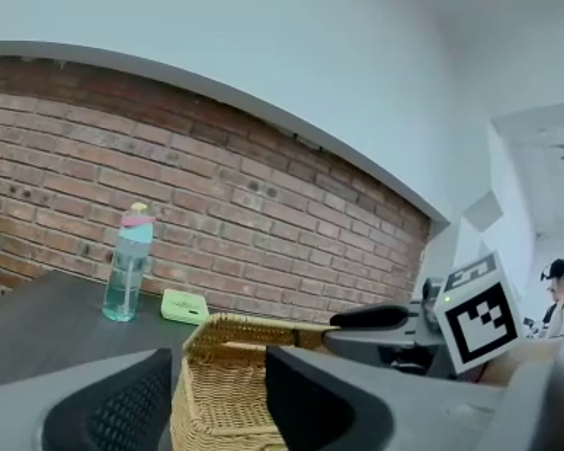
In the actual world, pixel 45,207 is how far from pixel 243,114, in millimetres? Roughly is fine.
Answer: Approx. 737 mm.
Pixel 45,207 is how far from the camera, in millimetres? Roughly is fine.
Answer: Approx. 428 mm.
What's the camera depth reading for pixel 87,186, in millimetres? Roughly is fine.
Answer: Approx. 498 mm.
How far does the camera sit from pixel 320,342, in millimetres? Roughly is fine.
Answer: Approx. 253 mm.
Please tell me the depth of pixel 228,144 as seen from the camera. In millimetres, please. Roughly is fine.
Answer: Approx. 712 mm.
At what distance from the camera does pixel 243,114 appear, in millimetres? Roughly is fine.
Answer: Approx. 732 mm.
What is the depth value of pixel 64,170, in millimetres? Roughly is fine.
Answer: Approx. 457 mm.
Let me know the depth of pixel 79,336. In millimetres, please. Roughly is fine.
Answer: Approx. 259 mm.
